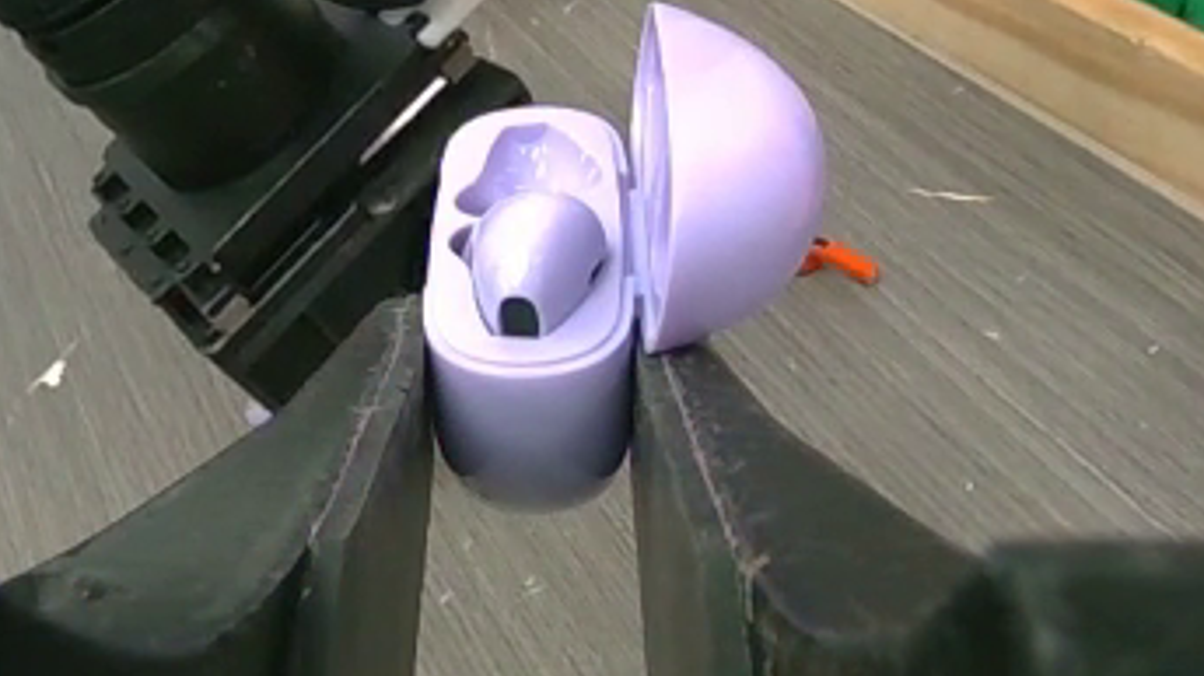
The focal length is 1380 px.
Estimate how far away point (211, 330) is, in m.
0.315
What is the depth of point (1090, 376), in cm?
37.2
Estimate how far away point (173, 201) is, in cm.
32.4
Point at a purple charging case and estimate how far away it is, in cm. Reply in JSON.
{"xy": [705, 211], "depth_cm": 12.1}
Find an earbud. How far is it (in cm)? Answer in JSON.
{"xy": [537, 253], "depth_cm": 12.8}
